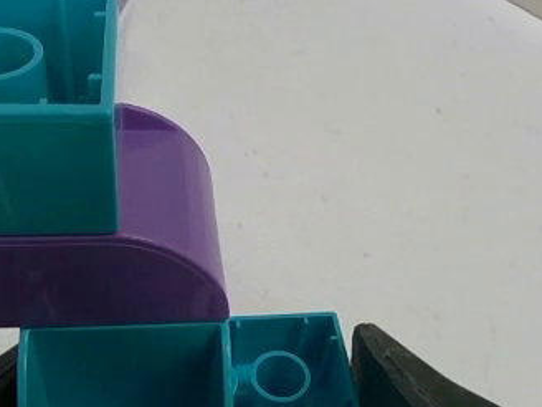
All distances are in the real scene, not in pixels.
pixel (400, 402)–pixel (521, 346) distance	37 cm
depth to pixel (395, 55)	54 cm
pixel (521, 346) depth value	44 cm
